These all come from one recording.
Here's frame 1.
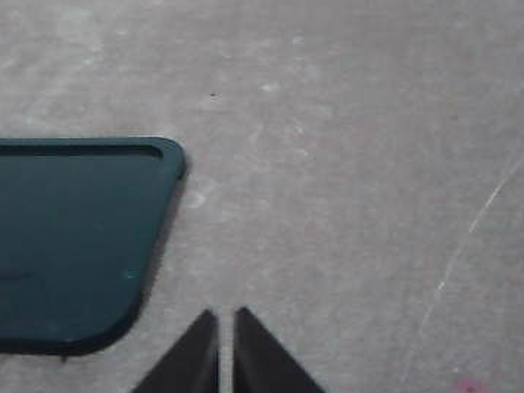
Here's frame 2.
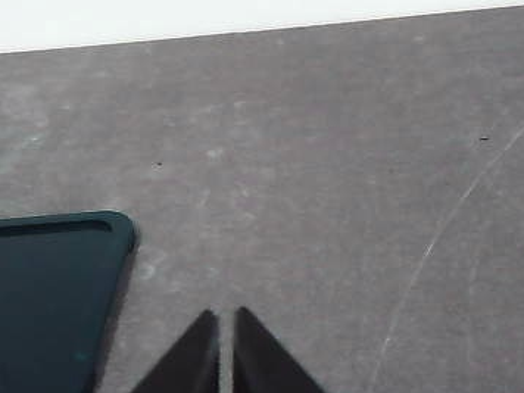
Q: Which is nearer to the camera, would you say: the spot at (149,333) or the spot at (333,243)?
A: The spot at (149,333) is closer.
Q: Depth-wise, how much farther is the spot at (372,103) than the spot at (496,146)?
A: Just about 0.075 m.
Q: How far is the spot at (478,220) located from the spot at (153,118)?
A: Around 0.273 m, point to point.
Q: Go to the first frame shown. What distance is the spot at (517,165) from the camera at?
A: Roughly 0.371 m.
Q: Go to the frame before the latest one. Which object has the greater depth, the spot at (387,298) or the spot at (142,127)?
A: The spot at (142,127) is further.
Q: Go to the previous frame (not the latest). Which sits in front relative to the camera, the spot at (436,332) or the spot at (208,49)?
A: Should be the spot at (436,332).
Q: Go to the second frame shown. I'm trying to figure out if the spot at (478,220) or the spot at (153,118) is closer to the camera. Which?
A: The spot at (478,220), it seems.
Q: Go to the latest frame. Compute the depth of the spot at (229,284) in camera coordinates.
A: 0.348 m or so.
